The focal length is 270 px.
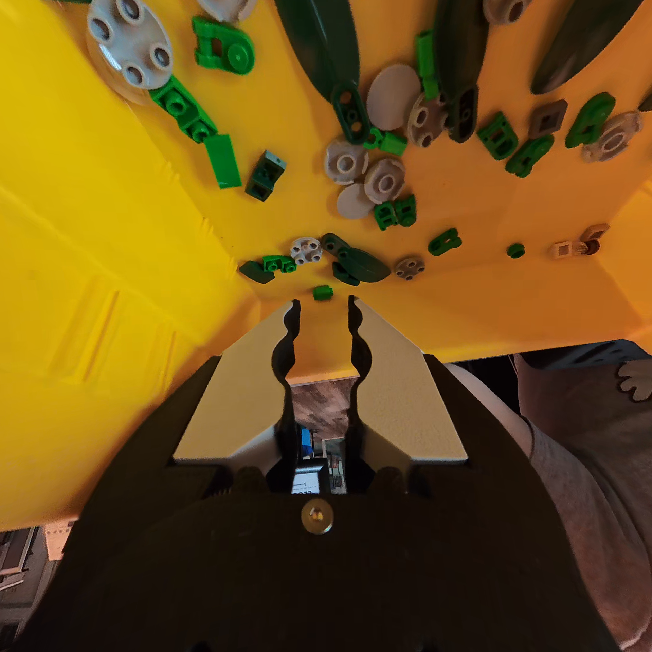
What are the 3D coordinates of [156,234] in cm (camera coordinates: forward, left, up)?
(8.6, 5.3, 2.8)

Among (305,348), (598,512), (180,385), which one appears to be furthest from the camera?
(598,512)

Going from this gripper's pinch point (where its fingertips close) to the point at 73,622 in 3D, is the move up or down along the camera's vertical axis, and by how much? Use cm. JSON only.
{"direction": "down", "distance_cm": 5.7}

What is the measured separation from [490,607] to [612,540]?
325mm

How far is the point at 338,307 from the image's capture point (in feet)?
0.524

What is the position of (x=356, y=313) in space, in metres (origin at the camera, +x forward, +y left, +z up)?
(0.120, -0.013, 0.005)

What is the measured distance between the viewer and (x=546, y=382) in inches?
13.93

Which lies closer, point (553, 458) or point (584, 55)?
point (584, 55)

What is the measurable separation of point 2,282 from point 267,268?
9.4cm

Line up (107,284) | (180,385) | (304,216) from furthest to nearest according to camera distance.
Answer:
(304,216) → (180,385) → (107,284)

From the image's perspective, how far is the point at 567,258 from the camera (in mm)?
147

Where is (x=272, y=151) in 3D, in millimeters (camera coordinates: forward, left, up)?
(92, 18, 59)

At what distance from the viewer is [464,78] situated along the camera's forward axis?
0.074m

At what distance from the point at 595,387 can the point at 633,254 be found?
264 mm

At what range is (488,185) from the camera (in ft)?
0.362

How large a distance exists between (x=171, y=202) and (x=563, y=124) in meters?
0.136

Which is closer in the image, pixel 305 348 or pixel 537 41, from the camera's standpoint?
pixel 537 41

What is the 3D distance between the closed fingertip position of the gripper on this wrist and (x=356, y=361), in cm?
5.4

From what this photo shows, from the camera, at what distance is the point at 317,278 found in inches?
5.97

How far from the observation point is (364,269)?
140 mm

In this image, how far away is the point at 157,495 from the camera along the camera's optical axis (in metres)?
0.057

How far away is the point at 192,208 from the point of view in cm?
10.4

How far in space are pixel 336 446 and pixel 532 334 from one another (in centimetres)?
507.7

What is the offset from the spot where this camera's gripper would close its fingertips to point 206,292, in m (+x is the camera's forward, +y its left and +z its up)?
(-0.042, 0.048, -0.001)

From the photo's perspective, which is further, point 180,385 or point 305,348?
point 305,348

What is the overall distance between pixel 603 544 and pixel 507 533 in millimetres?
310

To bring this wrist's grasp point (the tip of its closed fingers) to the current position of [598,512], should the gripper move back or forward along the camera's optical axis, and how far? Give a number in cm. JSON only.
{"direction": "forward", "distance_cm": 9.0}
